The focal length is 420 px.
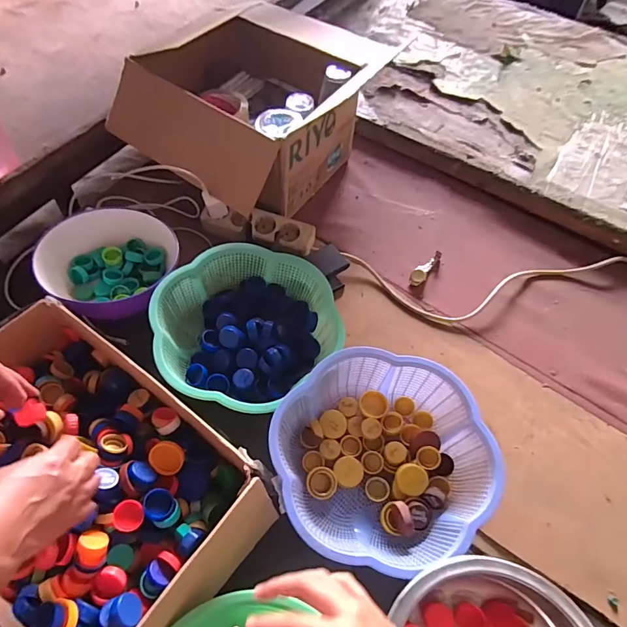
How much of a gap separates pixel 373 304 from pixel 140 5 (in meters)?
1.032

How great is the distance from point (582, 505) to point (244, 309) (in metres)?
0.542

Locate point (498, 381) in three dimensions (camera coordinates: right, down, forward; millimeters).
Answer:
(276, 108, 650)

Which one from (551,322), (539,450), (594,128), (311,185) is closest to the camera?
(539,450)

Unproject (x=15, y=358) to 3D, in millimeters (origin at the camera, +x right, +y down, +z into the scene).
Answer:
(-391, 60, 512)

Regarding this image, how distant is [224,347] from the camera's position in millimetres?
598

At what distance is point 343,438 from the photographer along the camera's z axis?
22.00 inches

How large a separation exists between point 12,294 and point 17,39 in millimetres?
738

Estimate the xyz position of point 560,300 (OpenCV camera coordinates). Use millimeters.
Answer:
(412, -16, 750)

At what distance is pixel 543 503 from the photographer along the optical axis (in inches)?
21.50

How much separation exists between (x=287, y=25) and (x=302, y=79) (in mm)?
90

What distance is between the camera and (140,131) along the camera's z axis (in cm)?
79.0

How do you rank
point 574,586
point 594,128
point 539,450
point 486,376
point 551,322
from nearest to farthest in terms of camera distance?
point 574,586 < point 539,450 < point 486,376 < point 551,322 < point 594,128

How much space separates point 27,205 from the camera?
72.8 cm

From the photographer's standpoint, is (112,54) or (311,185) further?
(112,54)

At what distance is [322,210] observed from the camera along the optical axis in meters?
0.842

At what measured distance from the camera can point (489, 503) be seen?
1.519 feet

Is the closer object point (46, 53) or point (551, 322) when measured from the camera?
point (551, 322)

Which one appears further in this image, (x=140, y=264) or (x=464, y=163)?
(x=464, y=163)

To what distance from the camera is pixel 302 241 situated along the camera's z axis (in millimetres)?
740

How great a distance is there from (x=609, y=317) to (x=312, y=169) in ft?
1.824

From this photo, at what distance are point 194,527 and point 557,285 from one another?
2.286 feet

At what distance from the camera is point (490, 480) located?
0.486 meters
